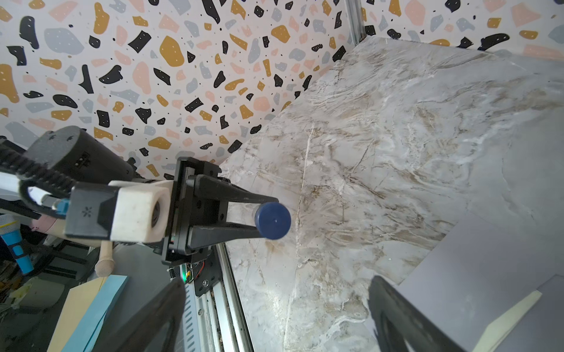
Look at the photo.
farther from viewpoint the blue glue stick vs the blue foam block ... the blue foam block
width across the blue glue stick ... 2.7 centimeters
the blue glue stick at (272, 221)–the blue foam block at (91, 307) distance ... 75.8 centimeters
